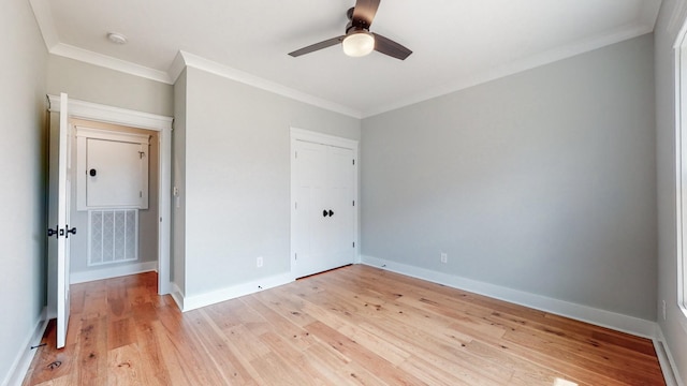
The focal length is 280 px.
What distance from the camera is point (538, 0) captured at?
195 centimetres

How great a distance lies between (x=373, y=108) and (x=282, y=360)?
11.8 feet

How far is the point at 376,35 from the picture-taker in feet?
6.55

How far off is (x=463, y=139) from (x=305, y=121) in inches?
81.1

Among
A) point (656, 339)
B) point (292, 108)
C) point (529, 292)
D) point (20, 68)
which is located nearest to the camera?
point (20, 68)

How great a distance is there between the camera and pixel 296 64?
115 inches

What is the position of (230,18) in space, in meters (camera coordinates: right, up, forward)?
(-0.89, 1.37, 2.16)

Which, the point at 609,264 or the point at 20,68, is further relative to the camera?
the point at 609,264

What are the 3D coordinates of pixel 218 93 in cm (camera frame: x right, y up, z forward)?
(-135, 107, 296)

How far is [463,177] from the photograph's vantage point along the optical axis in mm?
3334

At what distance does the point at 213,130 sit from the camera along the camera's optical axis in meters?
2.92

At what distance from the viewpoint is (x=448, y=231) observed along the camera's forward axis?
3.47m

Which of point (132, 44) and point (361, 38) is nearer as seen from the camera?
point (361, 38)

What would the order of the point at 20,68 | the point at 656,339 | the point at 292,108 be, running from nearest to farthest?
the point at 20,68
the point at 656,339
the point at 292,108

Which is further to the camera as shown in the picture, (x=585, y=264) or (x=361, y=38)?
(x=585, y=264)

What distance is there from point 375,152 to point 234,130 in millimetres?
2159

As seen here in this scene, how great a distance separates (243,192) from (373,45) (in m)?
2.09

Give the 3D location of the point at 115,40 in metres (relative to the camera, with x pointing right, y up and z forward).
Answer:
(-1.99, 1.34, 2.40)

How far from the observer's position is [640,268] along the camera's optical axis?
2266 millimetres

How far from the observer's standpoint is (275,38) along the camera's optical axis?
2.43m

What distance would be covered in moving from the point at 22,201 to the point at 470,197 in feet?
12.9

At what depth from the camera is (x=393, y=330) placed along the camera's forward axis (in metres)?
2.35

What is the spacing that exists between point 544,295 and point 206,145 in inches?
148
